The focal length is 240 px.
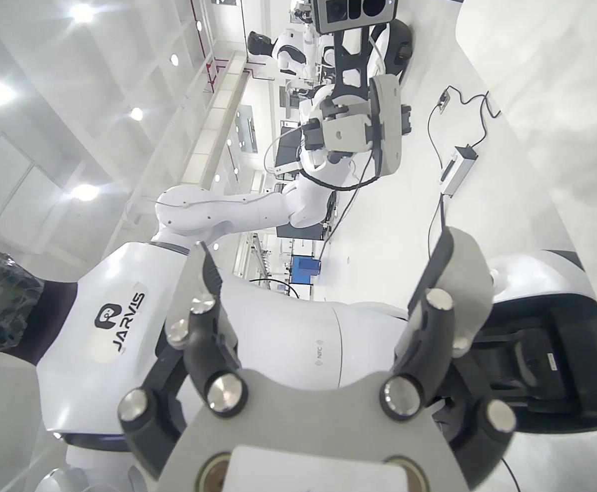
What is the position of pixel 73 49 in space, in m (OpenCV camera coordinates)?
(-3.024, -2.599, 2.718)

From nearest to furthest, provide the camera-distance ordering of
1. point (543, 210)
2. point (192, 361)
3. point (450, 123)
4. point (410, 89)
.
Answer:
1. point (192, 361)
2. point (543, 210)
3. point (450, 123)
4. point (410, 89)

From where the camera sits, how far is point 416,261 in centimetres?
162.1

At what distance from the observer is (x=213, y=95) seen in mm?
5625

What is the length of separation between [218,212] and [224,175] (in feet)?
19.620

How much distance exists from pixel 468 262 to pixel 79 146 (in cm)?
462.1

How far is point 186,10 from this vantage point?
4414 mm

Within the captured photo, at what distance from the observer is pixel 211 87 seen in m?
5.569

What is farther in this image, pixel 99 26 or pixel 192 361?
pixel 99 26

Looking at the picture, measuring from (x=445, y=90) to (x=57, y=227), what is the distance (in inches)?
180.23

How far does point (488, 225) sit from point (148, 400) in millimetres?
1344

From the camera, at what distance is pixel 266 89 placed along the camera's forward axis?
19.066 ft

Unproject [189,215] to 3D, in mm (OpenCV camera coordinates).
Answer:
(-215, -62, 472)

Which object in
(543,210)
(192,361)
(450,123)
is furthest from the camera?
(450,123)

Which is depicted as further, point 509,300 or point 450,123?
point 450,123

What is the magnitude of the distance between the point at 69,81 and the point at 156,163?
174.2 centimetres

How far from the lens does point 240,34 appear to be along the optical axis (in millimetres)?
5443

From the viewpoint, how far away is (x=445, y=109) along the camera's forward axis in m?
1.428

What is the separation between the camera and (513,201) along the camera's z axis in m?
0.917

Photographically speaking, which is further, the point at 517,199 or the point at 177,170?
the point at 177,170

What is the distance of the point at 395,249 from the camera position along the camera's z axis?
1.951 m

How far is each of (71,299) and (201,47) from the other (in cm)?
691.9

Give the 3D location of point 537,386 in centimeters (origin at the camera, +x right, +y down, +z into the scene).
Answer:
(60.6, 36.1, 56.0)
